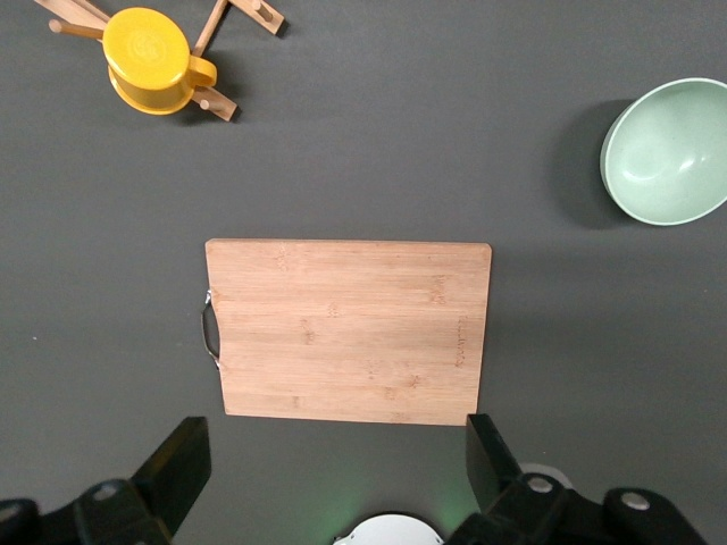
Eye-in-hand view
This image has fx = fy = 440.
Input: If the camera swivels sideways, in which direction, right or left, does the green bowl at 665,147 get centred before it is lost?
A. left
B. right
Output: B. right
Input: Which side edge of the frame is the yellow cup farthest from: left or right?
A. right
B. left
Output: A. right
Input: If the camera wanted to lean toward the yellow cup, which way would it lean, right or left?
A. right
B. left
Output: B. left
